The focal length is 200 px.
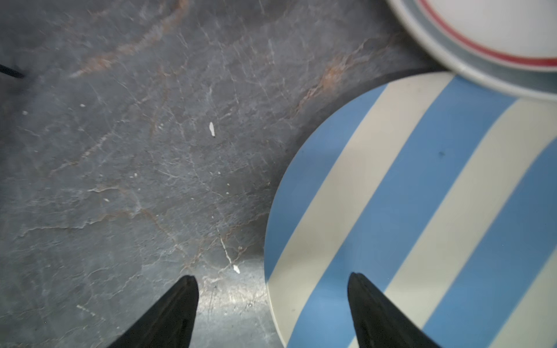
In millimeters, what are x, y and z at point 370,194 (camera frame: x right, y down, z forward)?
(60, 12, 119)

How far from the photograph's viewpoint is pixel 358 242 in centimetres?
12.1

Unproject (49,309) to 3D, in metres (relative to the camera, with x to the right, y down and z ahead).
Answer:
(-0.163, 0.094, 0.142)

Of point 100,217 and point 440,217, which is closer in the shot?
point 440,217

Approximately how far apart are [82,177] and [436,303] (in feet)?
0.81

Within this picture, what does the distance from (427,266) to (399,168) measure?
5.7 centimetres

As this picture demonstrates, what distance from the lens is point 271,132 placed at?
0.419 feet

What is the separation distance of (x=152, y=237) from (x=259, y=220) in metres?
0.08

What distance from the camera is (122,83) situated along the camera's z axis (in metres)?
0.14

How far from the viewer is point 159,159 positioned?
13.5 centimetres

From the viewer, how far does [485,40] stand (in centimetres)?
10.8

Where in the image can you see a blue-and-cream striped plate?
(422,196)

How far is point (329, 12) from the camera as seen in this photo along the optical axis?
4.88 inches

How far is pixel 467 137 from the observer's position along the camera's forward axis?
11.2 centimetres

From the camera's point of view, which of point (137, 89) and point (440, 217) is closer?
point (440, 217)

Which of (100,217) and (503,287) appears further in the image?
(100,217)

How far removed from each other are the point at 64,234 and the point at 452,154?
0.26m

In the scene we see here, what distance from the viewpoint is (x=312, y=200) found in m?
0.12
